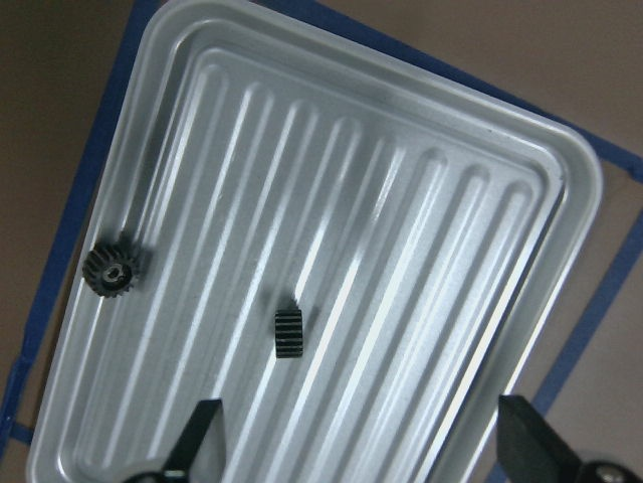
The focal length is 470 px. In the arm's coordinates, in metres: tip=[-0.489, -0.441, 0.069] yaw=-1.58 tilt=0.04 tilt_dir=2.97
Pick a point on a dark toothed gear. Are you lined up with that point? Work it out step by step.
Dark toothed gear: pixel (113, 270)
Where the gripper would land: (349, 344)
Offset right in the picture: about -0.103 m
Offset up in the picture: about 0.040 m
Picture right, in the arm's axes = (cos(yaw), sin(yaw)) = (cos(-1.58), sin(-1.58)) = (-0.009, -1.000)
Picture up, in the arm's axes = (-sin(yaw), cos(yaw)) = (1.000, -0.009)
Move = offset right * picture right + offset up * picture up = -0.103 * (-0.009, -1.000) + 0.040 * (1.000, -0.009) = (0.041, 0.103) m
Goal = tip + move = (-0.489, -0.441) + (0.041, 0.103) = (-0.448, -0.338) m
Distance to move = sqrt(0.041^2 + 0.103^2) = 0.111 m
Lined up (within 0.02 m)? 0.111 >= 0.02, so no
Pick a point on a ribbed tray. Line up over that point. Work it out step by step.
Ribbed tray: pixel (572, 170)
Where the gripper would land: (349, 344)
Offset right in the picture: about 0.098 m
Offset up in the picture: about 0.079 m
Picture right, in the arm's axes = (cos(yaw), sin(yaw)) = (cos(-1.58), sin(-1.58)) = (-0.009, -1.000)
Picture up, in the arm's axes = (-sin(yaw), cos(yaw)) = (1.000, -0.009)
Move = offset right * picture right + offset up * picture up = 0.098 * (-0.009, -1.000) + 0.079 * (1.000, -0.009) = (0.078, -0.099) m
Goal = tip + move = (-0.489, -0.441) + (0.078, -0.099) = (-0.411, -0.540) m
Distance to move = sqrt(0.078^2 + (-0.099)^2) = 0.126 m
Lined up to begin with (within 0.02 m)? 0.126 >= 0.02, so no
